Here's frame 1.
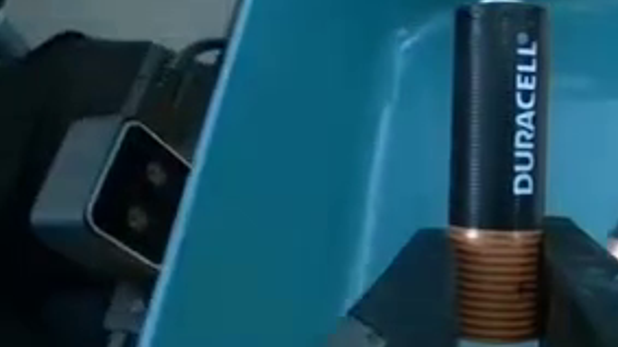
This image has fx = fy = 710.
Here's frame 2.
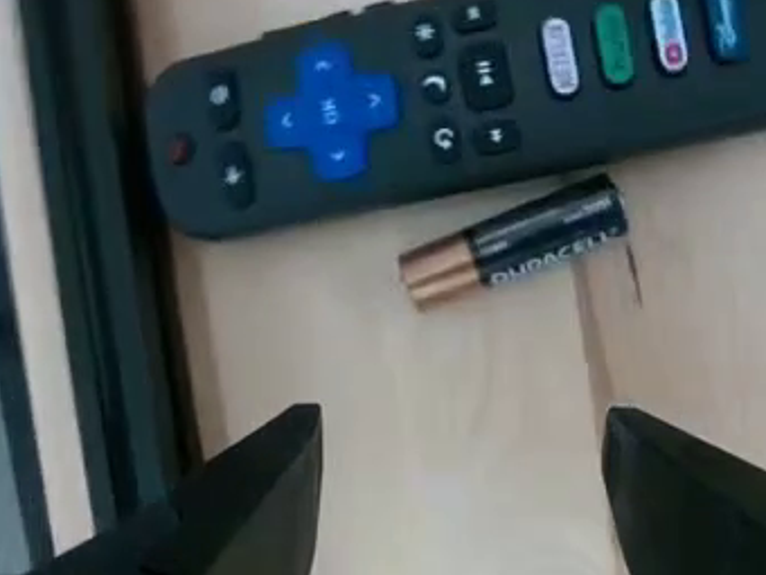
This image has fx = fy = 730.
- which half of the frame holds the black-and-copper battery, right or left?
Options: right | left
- right
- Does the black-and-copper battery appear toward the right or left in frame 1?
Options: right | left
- right
